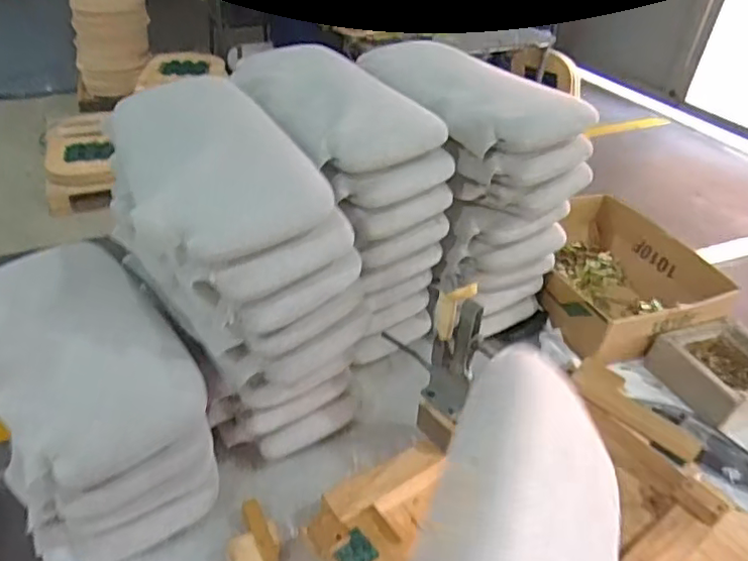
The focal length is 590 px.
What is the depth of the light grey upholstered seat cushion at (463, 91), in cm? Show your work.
Opposite edges: (359, 56), (569, 140)
Real span ≈ 38.5 cm
Apparent span = √((569 - 359)² + (140 - 56)²) = 226 px
Distance = focal length × real span / apparent span = 590 × 38.5 / 226 = 100.5 cm
